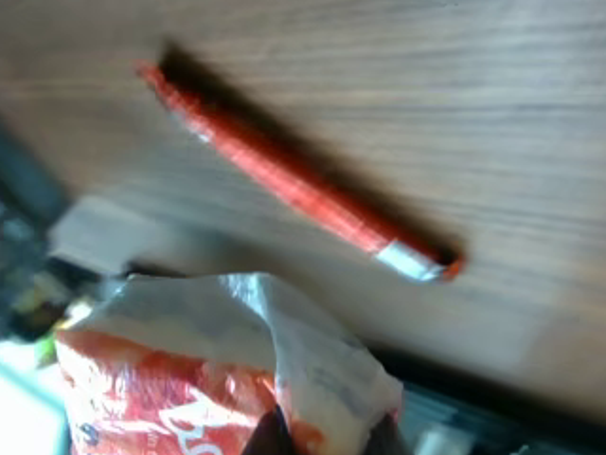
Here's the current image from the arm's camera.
* **viewer distance to pixel 351,124:** 209 millimetres
* **lens-to-pixel 114,268 distance:** 672 millimetres
* **pixel 158,131 z-depth:** 309 millimetres
* **pixel 292,154 distance from viewpoint:** 246 millimetres
* **point-to-point distance pixel 158,131–pixel 550,380:** 222 millimetres
* **pixel 550,380 camera distance:** 278 millimetres
